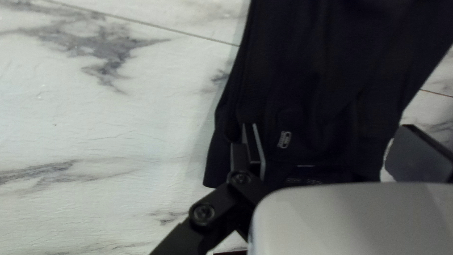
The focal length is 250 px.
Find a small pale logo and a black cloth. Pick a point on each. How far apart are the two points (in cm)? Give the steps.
Small pale logo: pixel (285, 136), depth ≈ 22.6 cm
Black cloth: pixel (338, 57), depth ≈ 21.3 cm
Gap across the image ≈ 8.0 cm
Depth gap = 22.6 − 21.3 = 1.3 cm
Straight-line distance = √(gap across the image² + depth gap²) = √(8.0² + 1.3²) = 8.1 cm
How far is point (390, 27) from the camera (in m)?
0.212
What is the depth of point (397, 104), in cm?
24.5
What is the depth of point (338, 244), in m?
0.061
